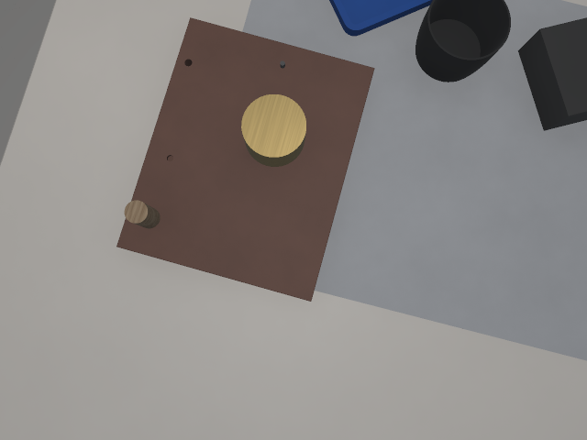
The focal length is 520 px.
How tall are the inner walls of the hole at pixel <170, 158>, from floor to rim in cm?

roughly 0.3cm

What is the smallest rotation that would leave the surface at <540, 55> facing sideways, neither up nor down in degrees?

roughly 0°

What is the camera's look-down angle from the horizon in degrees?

roughly 83°

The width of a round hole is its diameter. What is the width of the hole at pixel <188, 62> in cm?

roughly 0.7cm

